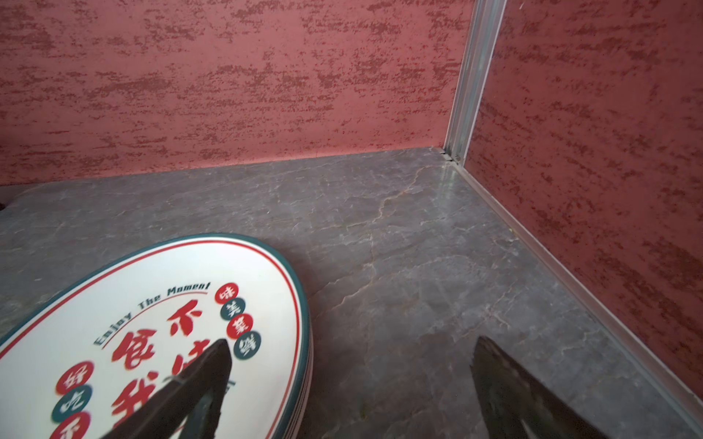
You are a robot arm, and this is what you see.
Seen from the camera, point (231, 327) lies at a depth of 18.7 centimetres.
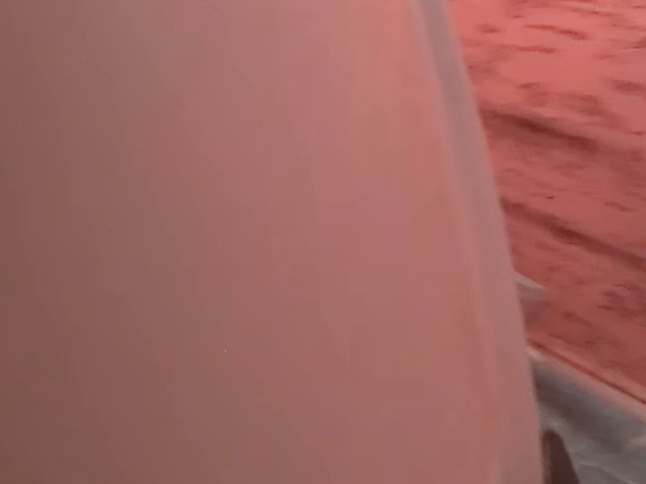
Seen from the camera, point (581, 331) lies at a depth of 69.1 centimetres.
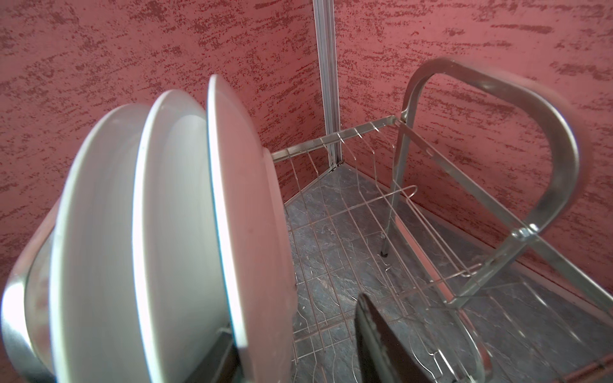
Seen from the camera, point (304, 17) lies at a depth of 48.1 centimetres.
